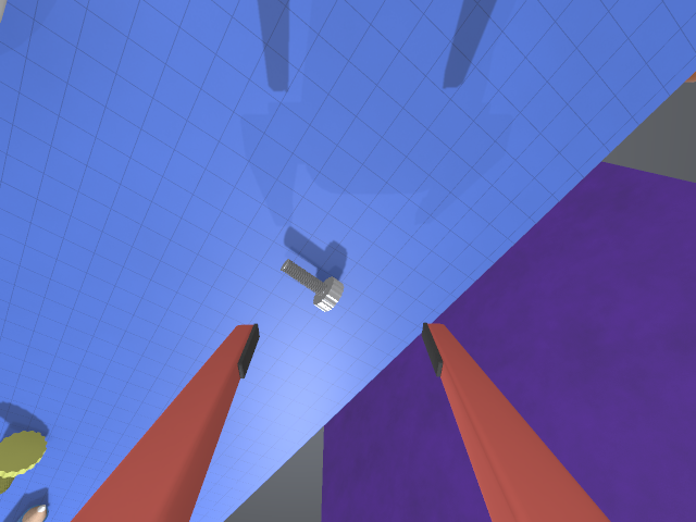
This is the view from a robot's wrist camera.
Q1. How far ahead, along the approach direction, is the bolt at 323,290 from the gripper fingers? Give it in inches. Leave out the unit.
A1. 2.0

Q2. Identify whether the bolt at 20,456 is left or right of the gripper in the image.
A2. left

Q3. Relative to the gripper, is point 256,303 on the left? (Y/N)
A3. Y

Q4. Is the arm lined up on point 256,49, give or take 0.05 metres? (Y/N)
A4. N

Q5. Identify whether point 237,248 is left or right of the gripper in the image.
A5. left

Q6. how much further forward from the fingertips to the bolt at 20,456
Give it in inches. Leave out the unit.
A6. 1.8

